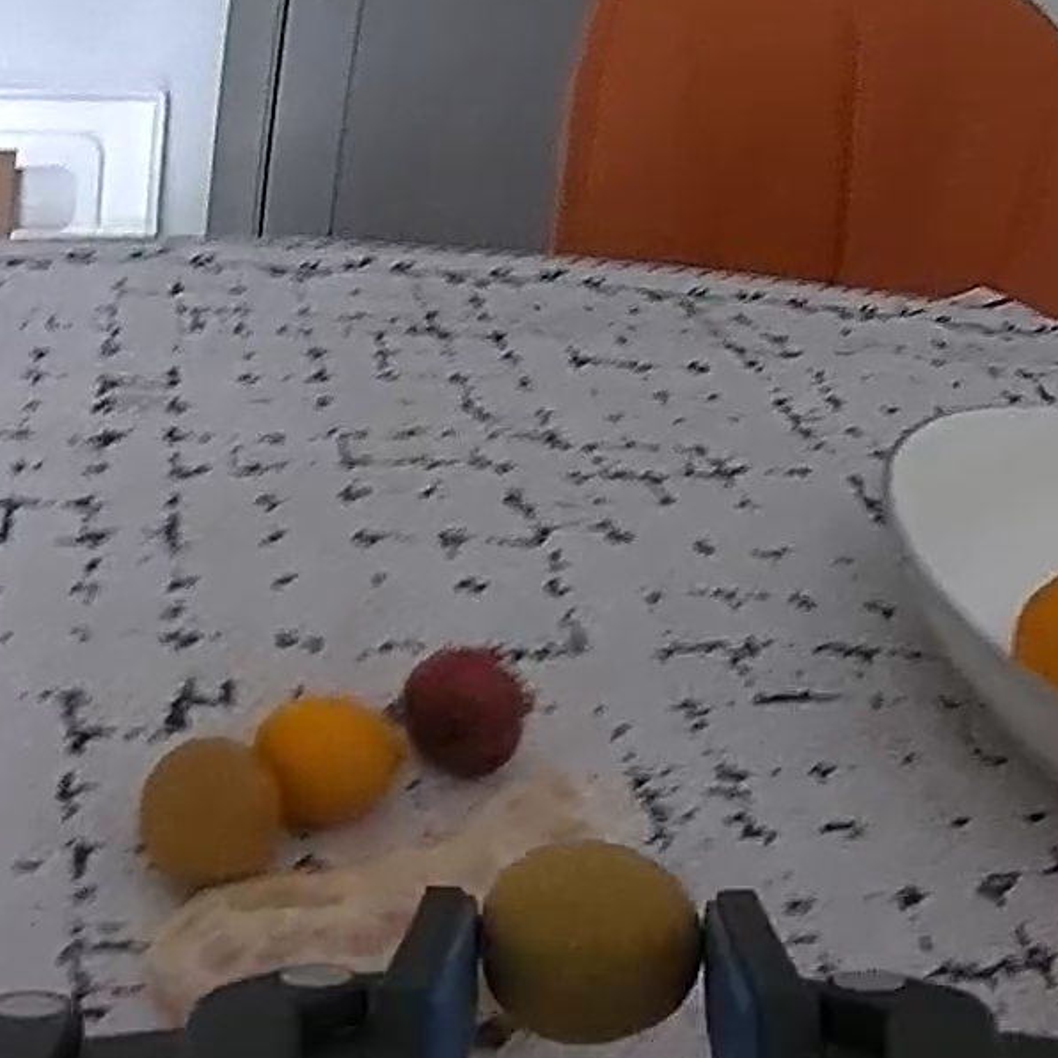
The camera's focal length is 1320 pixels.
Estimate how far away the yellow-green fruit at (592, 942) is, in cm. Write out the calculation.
Real span ≈ 2.2 cm
Opposite edges: (592, 840), (592, 1044)
Span in pixels = 1044 - 840 = 204 px
Distance = focal length × real span / span in pixels = 1320 × 2.2 / 204 = 14.2 cm
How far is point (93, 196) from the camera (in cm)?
153.0
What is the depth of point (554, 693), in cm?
28.1
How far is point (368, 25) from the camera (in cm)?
153.4
